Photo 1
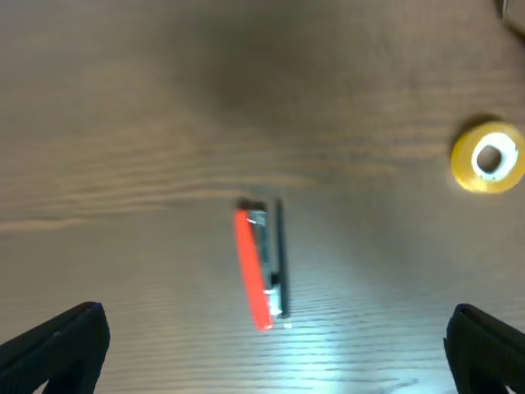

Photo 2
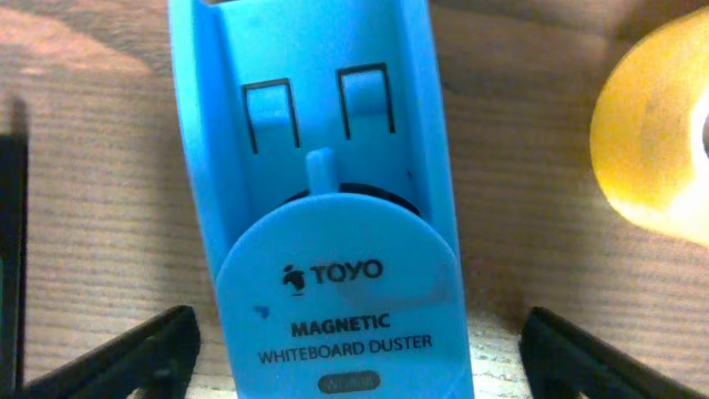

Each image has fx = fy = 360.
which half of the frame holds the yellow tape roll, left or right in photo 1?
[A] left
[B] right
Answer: [B] right
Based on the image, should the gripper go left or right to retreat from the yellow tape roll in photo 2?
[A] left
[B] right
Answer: [A] left
